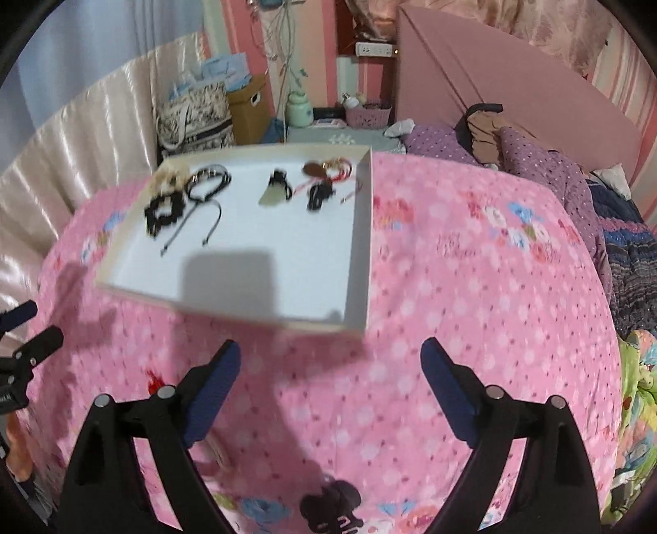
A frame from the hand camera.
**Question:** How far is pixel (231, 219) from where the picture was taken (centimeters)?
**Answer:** Roughly 28.5 cm.

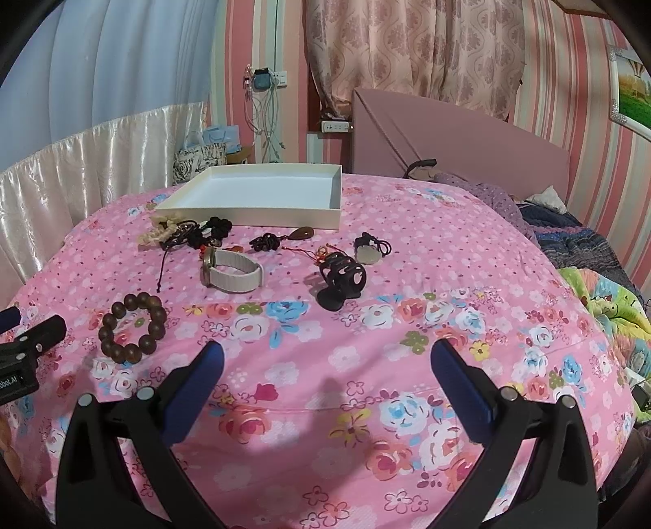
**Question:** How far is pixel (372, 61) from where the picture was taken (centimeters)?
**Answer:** Roughly 96.0 cm.

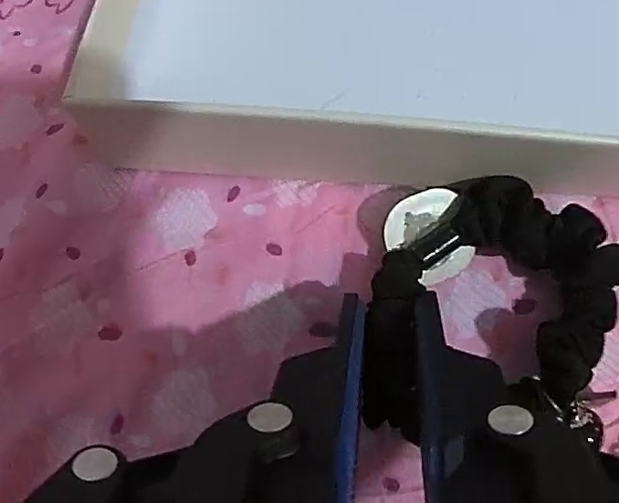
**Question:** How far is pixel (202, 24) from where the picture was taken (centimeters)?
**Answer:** Roughly 15.7 cm.

